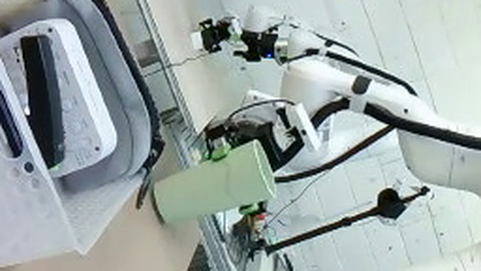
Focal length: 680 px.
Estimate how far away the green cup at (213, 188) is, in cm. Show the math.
True size ≈ 7.1 cm
Opposite edges: (205, 163), (221, 211)
Size in pixels = √((221 − 205)² + (211 − 163)²) = 51 px
Distance from the camera = focal length × true size ÷ size in pixels = 680 × 7.1 ÷ 51 = 94.7 cm
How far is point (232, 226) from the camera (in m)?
2.32
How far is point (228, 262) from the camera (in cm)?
217.4
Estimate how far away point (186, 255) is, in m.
1.04
